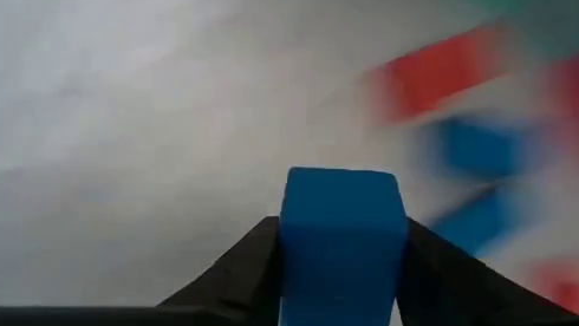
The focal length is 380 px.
blue block pixel ... x=339, y=265
depth of the spot at pixel x=323, y=203 (inches) ... 3.5
depth of the spot at pixel x=476, y=202 (inches) ... 9.0
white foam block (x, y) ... No white foam block in view.
